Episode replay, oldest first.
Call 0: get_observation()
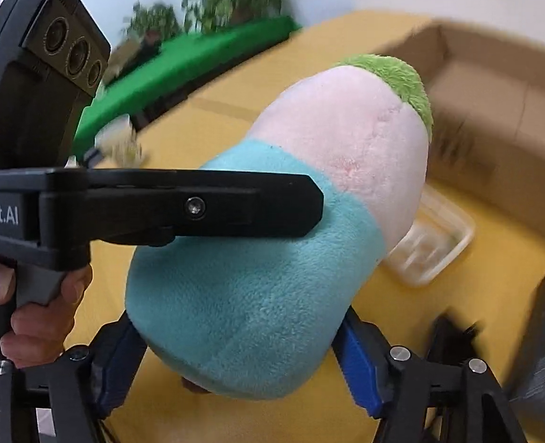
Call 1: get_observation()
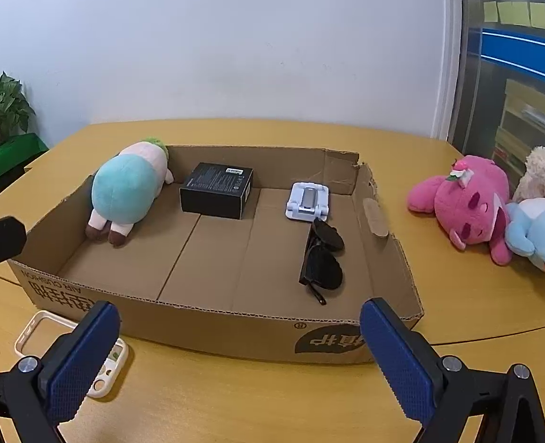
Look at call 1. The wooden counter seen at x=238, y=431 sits 20.4 cm from the camera.
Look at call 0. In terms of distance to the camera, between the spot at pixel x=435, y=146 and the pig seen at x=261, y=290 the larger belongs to the spot at pixel x=435, y=146.
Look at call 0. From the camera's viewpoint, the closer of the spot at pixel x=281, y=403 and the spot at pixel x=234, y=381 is the spot at pixel x=234, y=381.
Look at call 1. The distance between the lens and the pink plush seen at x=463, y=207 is 38.1 cm.
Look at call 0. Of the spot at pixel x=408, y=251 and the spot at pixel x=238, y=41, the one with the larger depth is the spot at pixel x=238, y=41.
